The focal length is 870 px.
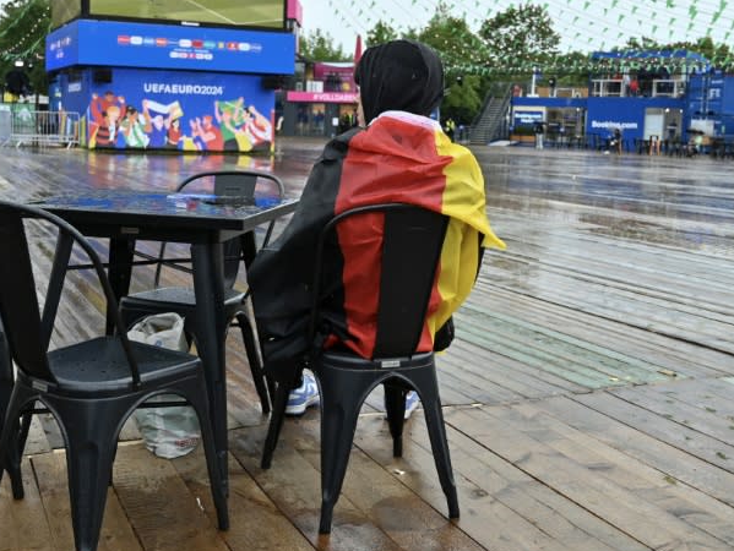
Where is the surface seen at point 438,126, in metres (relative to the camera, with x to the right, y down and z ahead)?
(0.19, -0.40, 2.33)

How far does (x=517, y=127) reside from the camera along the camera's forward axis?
4978cm

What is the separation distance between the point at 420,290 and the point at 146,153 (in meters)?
20.4

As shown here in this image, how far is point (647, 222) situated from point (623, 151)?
3217cm

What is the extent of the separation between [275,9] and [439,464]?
70.9ft

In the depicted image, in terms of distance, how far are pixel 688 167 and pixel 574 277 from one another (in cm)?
2160

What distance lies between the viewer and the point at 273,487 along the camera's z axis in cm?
257

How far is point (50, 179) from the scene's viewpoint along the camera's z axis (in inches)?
513

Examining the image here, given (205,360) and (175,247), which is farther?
(175,247)

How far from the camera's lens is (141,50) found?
2126cm

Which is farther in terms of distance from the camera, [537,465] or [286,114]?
[286,114]

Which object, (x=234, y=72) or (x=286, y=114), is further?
(x=286, y=114)

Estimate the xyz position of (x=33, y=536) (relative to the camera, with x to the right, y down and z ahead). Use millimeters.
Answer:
(-840, 657, 2218)

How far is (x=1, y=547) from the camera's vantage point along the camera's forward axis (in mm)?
2158

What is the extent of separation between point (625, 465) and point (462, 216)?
1117 millimetres

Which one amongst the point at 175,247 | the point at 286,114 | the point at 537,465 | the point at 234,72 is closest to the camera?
the point at 537,465

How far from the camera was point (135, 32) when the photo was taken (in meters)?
21.1

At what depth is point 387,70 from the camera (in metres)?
2.37

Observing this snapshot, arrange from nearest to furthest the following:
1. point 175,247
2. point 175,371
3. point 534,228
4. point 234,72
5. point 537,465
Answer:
point 175,371 → point 537,465 → point 175,247 → point 534,228 → point 234,72

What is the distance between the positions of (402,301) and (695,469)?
1.20 meters

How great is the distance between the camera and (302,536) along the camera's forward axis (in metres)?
2.29

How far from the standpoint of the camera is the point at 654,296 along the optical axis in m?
5.70

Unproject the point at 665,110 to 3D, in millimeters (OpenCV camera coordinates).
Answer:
(14115, -7827, 41667)
